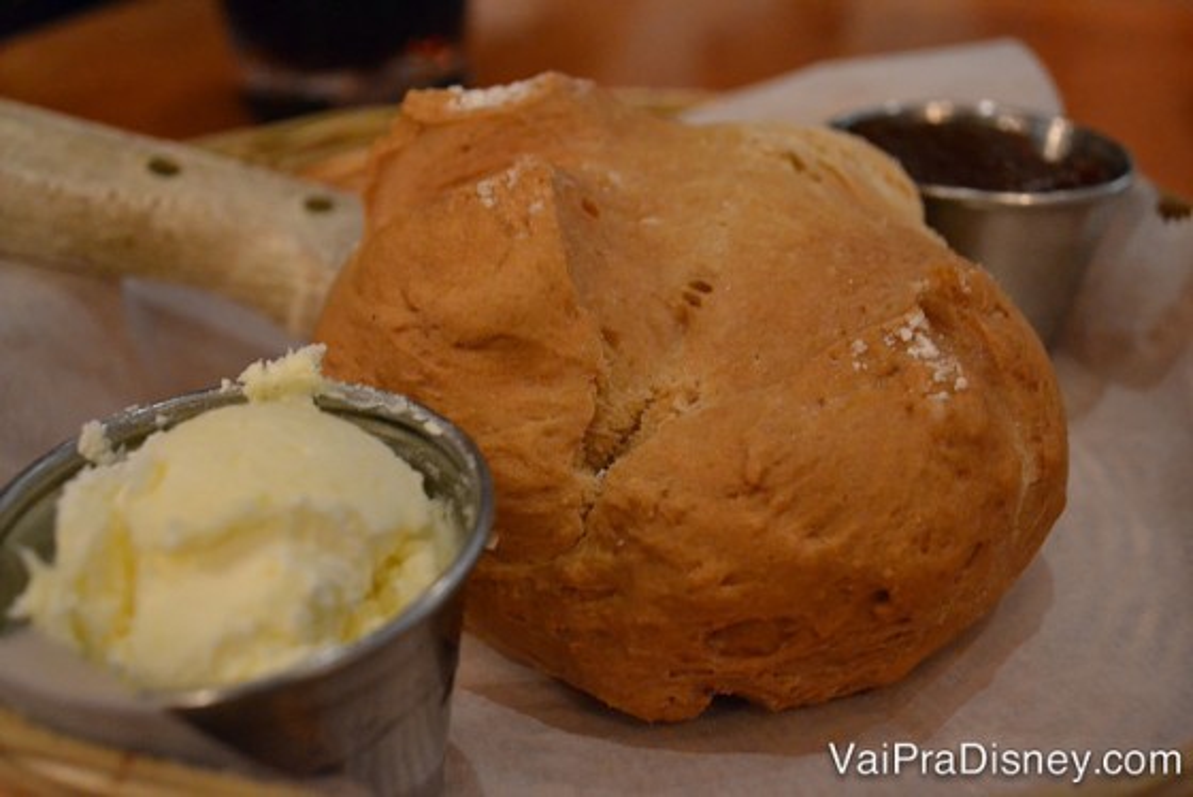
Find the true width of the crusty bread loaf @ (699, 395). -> 115 mm
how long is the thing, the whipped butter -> 54 mm
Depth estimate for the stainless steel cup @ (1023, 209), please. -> 370 mm
